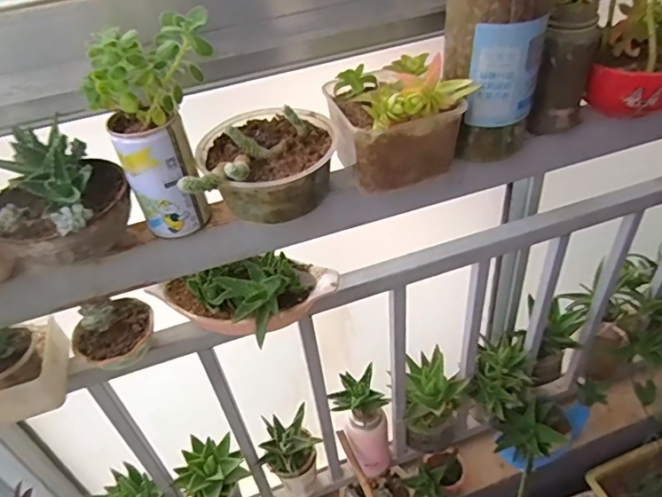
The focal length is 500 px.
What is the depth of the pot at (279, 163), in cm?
51.4
